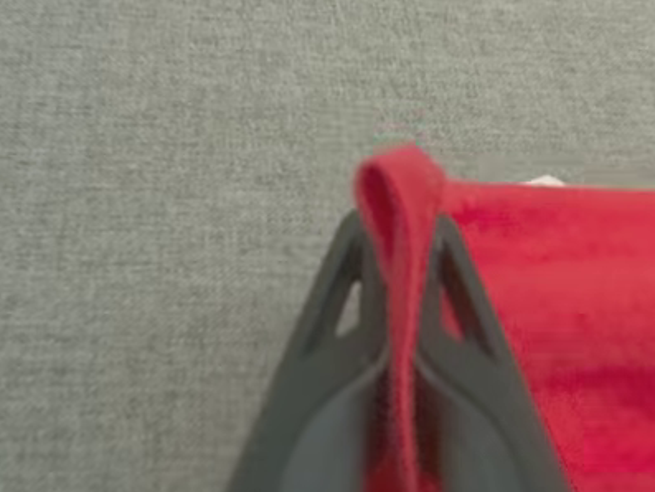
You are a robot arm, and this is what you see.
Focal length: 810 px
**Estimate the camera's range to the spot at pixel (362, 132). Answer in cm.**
16.7 cm

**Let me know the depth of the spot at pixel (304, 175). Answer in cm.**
15.8 cm

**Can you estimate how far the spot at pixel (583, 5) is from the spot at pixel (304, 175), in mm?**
98 mm

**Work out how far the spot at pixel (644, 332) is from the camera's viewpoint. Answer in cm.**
13.7 cm

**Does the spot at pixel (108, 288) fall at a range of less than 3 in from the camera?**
no

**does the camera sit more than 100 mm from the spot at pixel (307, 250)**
yes

